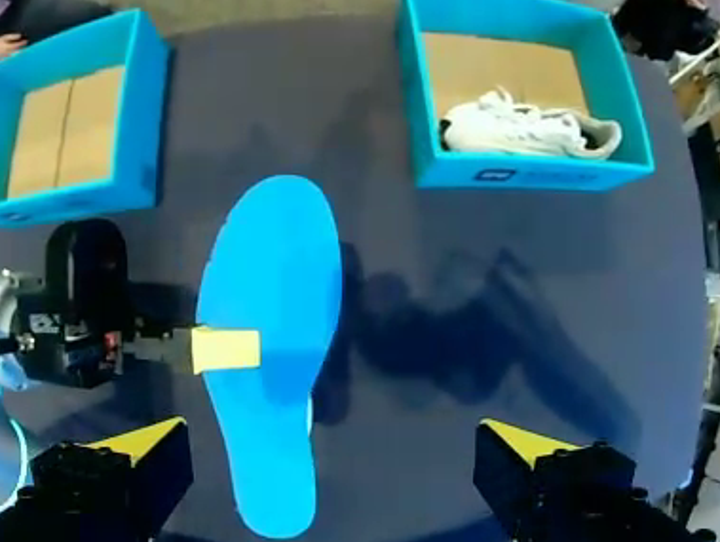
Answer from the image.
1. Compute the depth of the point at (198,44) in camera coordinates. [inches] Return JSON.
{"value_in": 23.3}
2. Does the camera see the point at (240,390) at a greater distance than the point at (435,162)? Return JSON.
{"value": false}
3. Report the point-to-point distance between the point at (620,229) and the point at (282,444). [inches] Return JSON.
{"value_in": 26.8}
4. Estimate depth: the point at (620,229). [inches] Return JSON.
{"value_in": 24.5}
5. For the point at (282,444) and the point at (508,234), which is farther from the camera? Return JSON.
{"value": "point at (508,234)"}
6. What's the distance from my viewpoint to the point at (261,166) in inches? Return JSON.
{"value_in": 23.1}
